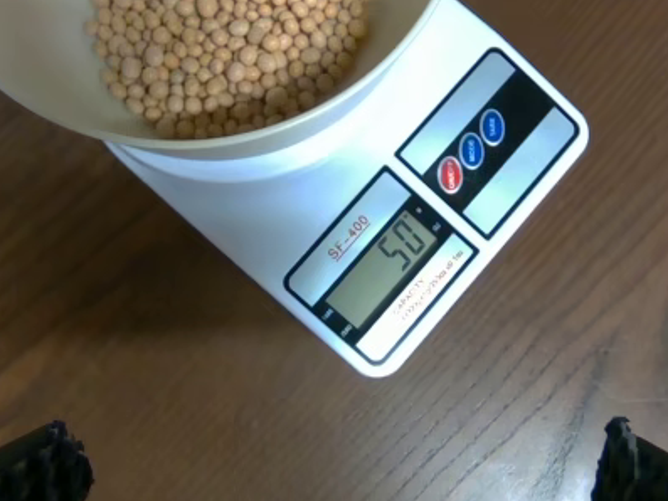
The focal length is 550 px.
Q: find the forward offset of the white bowl at <14, 12> from the fingertips along the approach axis
[a] 13.9 inches [b] 5.6 inches [c] 8.8 inches
A: [b] 5.6 inches
Q: In the wrist-mounted camera's picture, how far above or below the tool's aim does the white bowl at <14, 12> appear?
[a] 2.8 inches up [b] 2.8 inches down
A: [a] 2.8 inches up
Q: Forward gap along the tool axis between gripper tips and the display at <402, 246>?
[a] 3.6 inches [b] 2.2 inches [c] 5.8 inches [d] 9.5 inches
A: [c] 5.8 inches
